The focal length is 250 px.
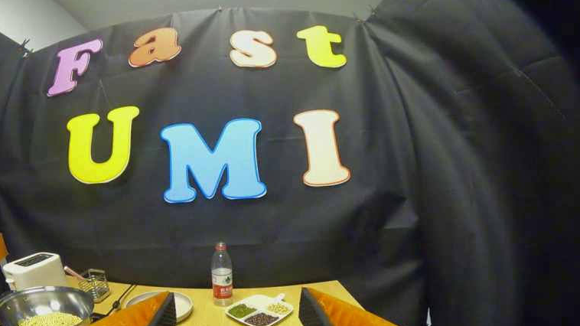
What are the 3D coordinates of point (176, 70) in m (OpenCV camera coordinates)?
(-0.409, -0.421, 0.816)

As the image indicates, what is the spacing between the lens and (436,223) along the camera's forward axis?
2.135 feet

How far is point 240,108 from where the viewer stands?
839 millimetres

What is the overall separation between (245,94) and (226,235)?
22.29 inches

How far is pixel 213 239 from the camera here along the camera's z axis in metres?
0.76

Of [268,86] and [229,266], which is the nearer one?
[229,266]

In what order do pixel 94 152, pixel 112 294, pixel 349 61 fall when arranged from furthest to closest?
pixel 349 61 > pixel 94 152 > pixel 112 294

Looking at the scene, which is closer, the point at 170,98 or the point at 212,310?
the point at 212,310

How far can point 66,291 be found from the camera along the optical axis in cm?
32.7

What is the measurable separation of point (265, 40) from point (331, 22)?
344 mm

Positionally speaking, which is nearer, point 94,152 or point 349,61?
point 94,152

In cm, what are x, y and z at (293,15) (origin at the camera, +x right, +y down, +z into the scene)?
(6.6, -75.9, 93.0)

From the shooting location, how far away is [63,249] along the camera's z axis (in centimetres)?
61.0

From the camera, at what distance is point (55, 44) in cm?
71.0

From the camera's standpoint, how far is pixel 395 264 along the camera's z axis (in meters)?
0.76

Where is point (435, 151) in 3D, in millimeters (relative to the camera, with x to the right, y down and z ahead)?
(472, -59, 692)

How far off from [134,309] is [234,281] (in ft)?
2.49

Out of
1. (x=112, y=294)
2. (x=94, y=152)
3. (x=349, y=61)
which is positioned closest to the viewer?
(x=112, y=294)

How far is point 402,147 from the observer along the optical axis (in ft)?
2.71

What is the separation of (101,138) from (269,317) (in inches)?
35.75

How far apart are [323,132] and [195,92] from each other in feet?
1.59

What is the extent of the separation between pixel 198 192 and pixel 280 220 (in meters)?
0.30

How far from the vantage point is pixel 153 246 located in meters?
0.71
